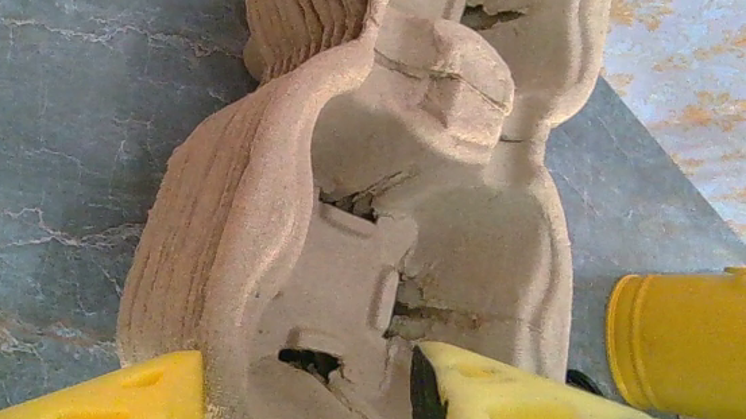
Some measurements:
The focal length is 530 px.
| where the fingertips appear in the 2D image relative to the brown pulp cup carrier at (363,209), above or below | Below. |
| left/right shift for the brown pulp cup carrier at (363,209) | Right 1.5 centimetres. |
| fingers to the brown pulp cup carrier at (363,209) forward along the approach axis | 7.1 centimetres. |
